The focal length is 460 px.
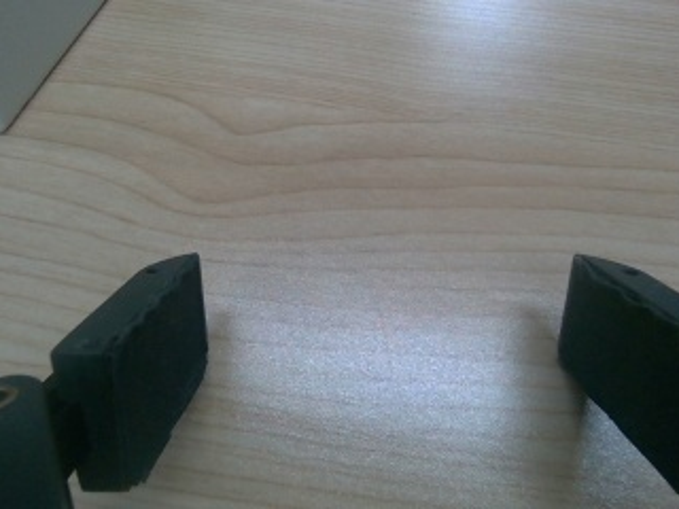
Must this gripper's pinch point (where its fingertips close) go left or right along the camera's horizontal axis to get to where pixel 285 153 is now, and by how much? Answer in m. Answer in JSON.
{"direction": "left", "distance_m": 0.025}

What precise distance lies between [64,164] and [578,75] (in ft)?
0.52

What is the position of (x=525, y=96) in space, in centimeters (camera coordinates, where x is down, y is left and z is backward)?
(-4.9, -5.8, -14.2)

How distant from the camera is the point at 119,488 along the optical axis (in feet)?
0.21

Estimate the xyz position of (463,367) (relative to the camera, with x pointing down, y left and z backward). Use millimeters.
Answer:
(26, -28, -104)

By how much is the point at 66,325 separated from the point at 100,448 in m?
0.06

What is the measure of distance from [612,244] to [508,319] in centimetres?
3.7

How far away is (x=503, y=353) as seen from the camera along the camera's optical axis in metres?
0.11

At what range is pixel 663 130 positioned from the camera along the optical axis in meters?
0.14

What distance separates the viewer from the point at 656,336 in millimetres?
66

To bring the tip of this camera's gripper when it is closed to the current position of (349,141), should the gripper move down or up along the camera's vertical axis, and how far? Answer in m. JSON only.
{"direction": "up", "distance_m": 0.039}

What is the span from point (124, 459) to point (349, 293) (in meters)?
0.06

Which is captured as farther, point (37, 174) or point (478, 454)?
point (37, 174)

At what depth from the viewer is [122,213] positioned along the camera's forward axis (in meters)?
0.12

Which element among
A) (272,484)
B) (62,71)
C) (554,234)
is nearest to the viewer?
(272,484)

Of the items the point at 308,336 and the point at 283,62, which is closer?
the point at 308,336

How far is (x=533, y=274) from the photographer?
115 millimetres

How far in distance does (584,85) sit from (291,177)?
0.10 m

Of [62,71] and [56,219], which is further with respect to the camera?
[62,71]

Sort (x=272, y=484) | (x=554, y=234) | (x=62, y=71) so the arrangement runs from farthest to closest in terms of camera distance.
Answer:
(x=62, y=71), (x=554, y=234), (x=272, y=484)

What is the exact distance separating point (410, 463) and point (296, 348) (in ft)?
0.11

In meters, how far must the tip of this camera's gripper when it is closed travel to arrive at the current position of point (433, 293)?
0.01

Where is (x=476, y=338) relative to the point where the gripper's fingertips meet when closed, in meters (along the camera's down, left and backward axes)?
(0.013, -0.022, 0.005)

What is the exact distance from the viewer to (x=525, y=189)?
126mm

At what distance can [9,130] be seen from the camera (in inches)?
5.40

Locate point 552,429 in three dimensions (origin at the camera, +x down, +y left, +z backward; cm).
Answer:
(3.8, -4.6, -9.8)

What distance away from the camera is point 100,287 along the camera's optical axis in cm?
11.3
